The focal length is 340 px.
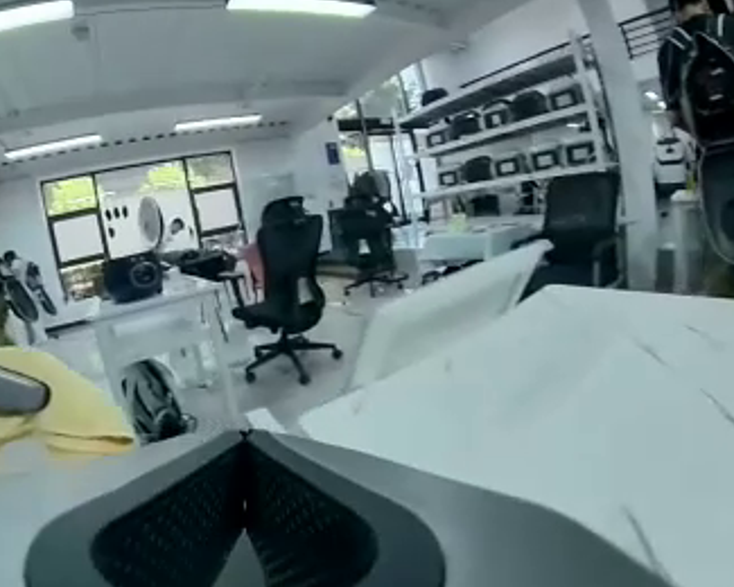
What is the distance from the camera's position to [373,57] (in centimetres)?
395.6

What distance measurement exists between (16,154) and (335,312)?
4.26 meters

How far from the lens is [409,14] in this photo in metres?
2.90

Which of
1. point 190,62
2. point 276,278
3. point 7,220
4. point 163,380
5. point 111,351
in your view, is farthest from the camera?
point 7,220

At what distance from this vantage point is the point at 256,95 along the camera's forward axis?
151.29 inches

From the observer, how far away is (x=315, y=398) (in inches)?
76.66

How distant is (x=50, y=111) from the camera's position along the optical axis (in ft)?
7.80

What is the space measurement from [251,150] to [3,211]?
13.415ft

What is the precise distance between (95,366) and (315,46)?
13.642ft

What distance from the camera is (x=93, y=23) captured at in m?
1.58

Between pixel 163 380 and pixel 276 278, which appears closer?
pixel 163 380

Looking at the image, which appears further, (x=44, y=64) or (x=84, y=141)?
(x=84, y=141)

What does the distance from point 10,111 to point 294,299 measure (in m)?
3.83

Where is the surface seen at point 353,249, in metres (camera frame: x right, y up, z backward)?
(-0.140, 0.488, -3.846)

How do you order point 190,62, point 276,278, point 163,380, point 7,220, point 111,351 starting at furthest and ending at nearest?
point 7,220, point 190,62, point 276,278, point 163,380, point 111,351

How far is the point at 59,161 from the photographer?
3.37 metres

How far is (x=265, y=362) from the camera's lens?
2285mm

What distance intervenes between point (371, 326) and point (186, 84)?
427.4 cm

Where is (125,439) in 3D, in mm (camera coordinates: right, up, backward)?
(-187, -126, -222)

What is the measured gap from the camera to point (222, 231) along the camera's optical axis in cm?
473.5

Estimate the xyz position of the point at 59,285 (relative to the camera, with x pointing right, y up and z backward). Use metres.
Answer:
(-4.485, 0.035, -3.729)

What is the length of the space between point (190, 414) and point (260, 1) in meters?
2.76

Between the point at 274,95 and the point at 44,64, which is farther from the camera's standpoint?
the point at 274,95
